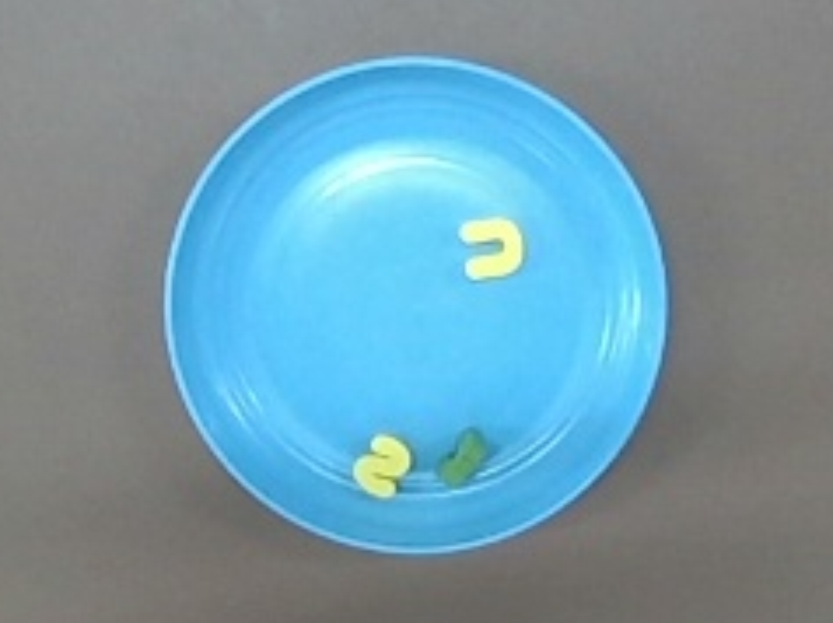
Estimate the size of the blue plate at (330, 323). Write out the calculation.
Actual size ≈ 19.7 cm
Edges: (166, 304), (666, 304)
Apparent size = 666 − 166 = 500 px
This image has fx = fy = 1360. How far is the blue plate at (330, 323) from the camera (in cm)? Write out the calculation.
Distance from the camera = focal length × actual size ÷ apparent size = 1360 × 19.7 ÷ 500 = 53.6 cm
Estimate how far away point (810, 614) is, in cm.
57.7
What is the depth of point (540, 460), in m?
0.553
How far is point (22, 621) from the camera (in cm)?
58.1
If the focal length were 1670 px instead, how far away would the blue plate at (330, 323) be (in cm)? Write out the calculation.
Distance from the camera = focal length × actual size ÷ apparent size = 1670 × 19.7 ÷ 500 = 65.8 cm
